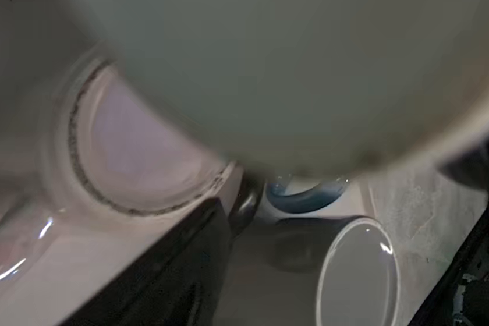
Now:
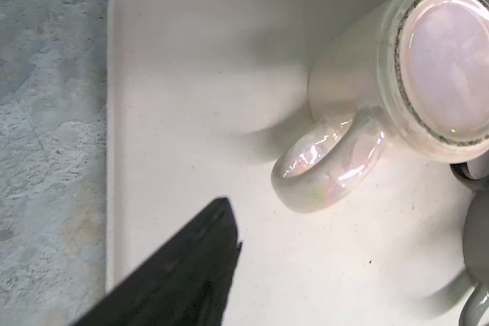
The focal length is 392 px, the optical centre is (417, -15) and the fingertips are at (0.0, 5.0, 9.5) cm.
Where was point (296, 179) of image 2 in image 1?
out of view
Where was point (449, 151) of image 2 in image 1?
[142, 221]
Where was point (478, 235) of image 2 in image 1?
[234, 278]
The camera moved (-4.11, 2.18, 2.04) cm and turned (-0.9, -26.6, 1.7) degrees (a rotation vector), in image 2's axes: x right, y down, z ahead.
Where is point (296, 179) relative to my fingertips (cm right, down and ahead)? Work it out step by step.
Match in image 1: out of view, so can't triangulate
Depth: about 18.4 cm
Right of the camera: about -5.7 cm
Down from the camera: about 8.5 cm
From the fingertips = (right, down, depth) - fingertips = (-5.7, 8.5, 18.4) - (0.0, 5.0, 9.5) = (-5.7, 3.5, 8.9) cm
Between the fingers? no
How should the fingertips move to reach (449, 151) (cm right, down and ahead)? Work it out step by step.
Match in image 1: (142, 221)
Lens distortion: small
Corrected for the turn = (142, 221) rotated by (0.9, 26.6, -1.7) degrees = (365, 178)
Parallax in x = 365 - 449 = -84 px
Pixels from centre = 365 - 417 = -52 px
Depth = (focal length * move right - pixels from centre * move ahead) / parallax = (392 * (-4.11) - (-52) * 2.04) / (-84) = (-1611.12 - (-106.08)) / (-84) = -1505.04 / (-84) = 17.9 cm
Right of the camera: about 1.5 cm
Down from the camera: about 7.1 cm
From the fingertips = (right, down, depth) - fingertips = (1.5, 7.1, 17.9) - (0.0, 5.0, 9.5) = (1.5, 2.1, 8.4) cm
Between the fingers? no
